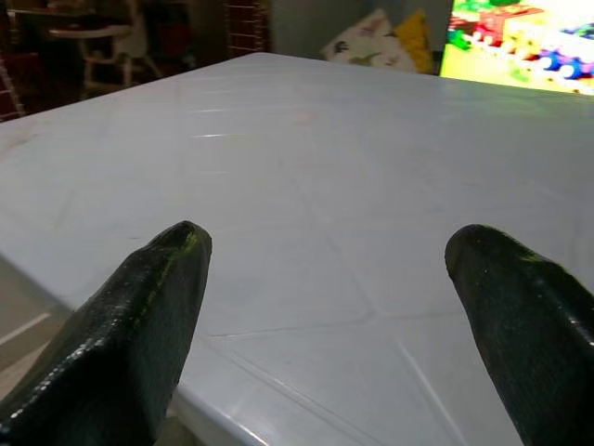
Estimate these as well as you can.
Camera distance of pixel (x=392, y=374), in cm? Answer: 20.4 cm.
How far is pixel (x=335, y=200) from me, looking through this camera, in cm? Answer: 36.6 cm.
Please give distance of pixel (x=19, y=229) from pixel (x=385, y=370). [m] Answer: 0.333 m.
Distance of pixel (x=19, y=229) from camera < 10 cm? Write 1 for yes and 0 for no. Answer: 0
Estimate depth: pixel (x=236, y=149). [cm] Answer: 47.5 cm.
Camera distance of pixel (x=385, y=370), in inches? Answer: 8.2 in.
